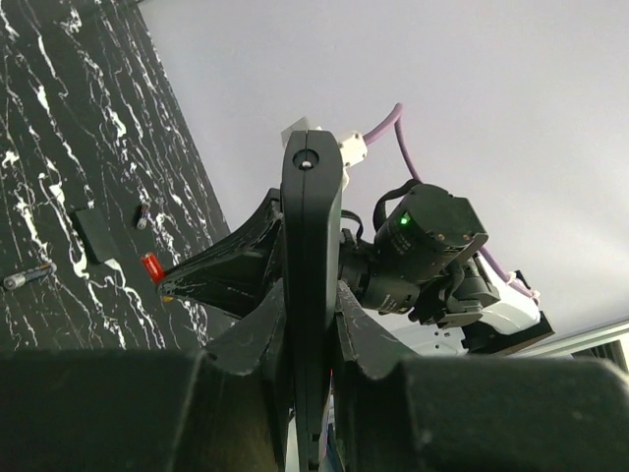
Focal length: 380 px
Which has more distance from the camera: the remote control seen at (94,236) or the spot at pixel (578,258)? the spot at pixel (578,258)
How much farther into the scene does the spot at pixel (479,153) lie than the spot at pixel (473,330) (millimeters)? 261mm
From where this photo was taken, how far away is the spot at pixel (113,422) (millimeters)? 31mm
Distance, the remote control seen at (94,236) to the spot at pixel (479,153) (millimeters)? 719mm
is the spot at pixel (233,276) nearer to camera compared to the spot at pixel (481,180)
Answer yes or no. yes
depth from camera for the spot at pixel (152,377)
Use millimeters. 33mm
